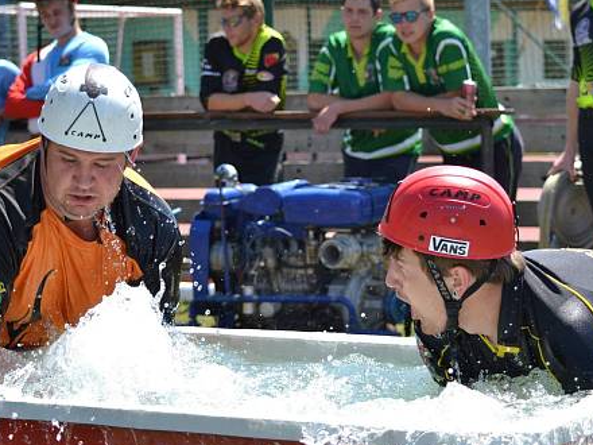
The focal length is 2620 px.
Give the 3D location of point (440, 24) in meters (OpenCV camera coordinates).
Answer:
(0.82, -1.12, 14.91)

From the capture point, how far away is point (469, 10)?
694 inches

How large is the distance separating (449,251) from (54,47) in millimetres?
9324

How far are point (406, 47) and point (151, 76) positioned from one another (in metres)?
16.1

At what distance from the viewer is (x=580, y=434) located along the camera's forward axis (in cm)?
664

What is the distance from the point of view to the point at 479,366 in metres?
8.02

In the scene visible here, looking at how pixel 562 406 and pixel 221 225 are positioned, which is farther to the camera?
pixel 221 225

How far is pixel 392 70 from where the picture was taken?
50.1ft

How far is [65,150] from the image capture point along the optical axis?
27.8 ft

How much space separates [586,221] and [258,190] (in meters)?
2.92

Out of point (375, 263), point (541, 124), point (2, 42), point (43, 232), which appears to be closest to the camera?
point (43, 232)

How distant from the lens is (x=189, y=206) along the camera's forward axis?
19.7m

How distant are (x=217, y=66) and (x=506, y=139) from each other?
2.06 m

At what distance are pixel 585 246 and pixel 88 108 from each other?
8.82m

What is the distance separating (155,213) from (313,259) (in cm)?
578

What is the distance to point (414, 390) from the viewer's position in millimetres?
8681

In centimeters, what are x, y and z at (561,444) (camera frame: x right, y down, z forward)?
(66, 55, 650)

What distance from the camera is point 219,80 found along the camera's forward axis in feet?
53.1

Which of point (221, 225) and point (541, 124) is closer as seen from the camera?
point (221, 225)

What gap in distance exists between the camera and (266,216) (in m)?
15.0

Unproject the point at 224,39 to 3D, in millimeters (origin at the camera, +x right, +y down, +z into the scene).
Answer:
(-443, -1122, 16123)

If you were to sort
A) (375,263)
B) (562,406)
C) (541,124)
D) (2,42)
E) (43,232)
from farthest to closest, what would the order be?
(2,42)
(541,124)
(375,263)
(43,232)
(562,406)
